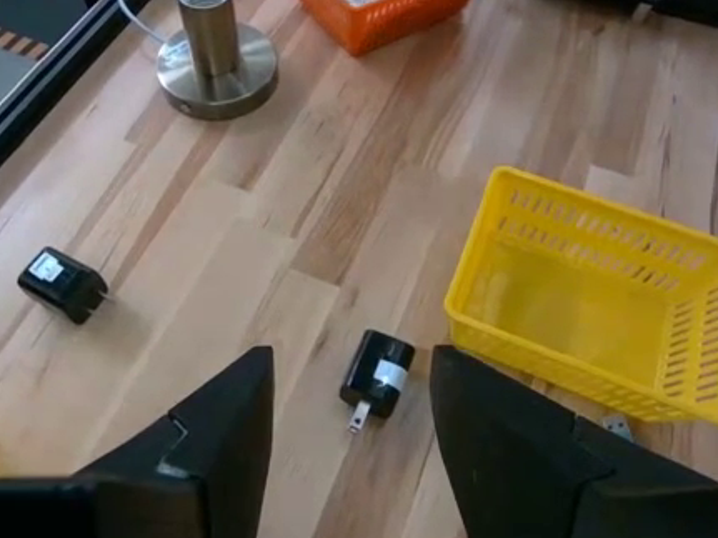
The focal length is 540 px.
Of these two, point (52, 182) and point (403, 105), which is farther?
point (403, 105)

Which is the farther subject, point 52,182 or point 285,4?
point 285,4

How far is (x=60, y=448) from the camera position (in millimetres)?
298

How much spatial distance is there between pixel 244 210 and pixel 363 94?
15.2 cm

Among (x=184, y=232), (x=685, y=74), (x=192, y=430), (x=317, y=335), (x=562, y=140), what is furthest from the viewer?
(x=685, y=74)

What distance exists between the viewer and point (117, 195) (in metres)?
0.388

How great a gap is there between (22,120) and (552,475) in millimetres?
467

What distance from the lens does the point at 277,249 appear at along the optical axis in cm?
37.8

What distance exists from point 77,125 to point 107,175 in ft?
0.196

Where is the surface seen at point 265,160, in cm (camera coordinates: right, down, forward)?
(-7.3, -8.4, 41.5)

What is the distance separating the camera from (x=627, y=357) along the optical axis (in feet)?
1.177

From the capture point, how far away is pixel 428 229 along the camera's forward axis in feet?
1.305

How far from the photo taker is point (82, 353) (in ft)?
1.074

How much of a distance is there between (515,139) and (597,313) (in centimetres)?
15.7

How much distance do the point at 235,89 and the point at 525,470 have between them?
16.24 inches

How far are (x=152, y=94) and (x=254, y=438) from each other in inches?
16.81

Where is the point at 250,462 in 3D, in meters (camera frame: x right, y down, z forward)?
(-0.016, 0.029, 0.079)

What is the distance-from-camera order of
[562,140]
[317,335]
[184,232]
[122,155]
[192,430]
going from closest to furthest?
[192,430]
[317,335]
[184,232]
[122,155]
[562,140]

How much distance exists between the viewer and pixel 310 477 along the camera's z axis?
0.305 metres

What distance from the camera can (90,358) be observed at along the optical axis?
0.326 m

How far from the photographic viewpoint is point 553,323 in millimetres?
366

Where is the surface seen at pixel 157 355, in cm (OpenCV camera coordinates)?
(-12.8, 5.5, 33.2)

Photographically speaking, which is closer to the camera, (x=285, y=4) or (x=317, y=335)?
(x=317, y=335)
